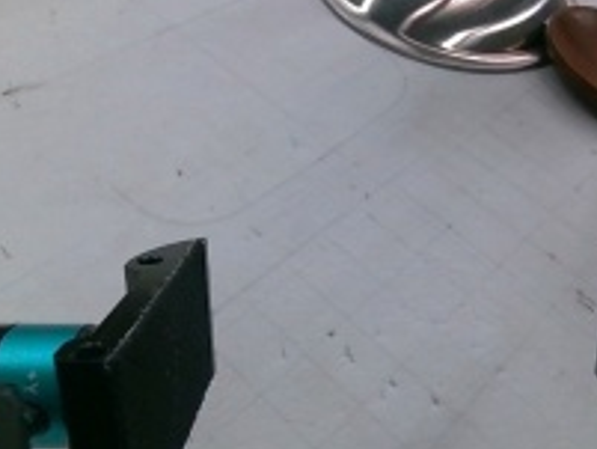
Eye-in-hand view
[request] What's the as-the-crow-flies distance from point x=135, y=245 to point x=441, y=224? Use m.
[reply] Looks like 0.112 m.
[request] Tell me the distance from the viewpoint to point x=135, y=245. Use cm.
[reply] The camera is 22.4 cm from point x=135, y=245.
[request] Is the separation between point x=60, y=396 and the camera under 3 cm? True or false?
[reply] False
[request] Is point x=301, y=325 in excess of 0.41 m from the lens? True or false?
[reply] False
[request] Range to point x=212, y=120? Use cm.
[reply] 26.6 cm, roughly.
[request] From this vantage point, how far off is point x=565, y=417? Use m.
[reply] Point x=565, y=417 sits about 0.197 m away.
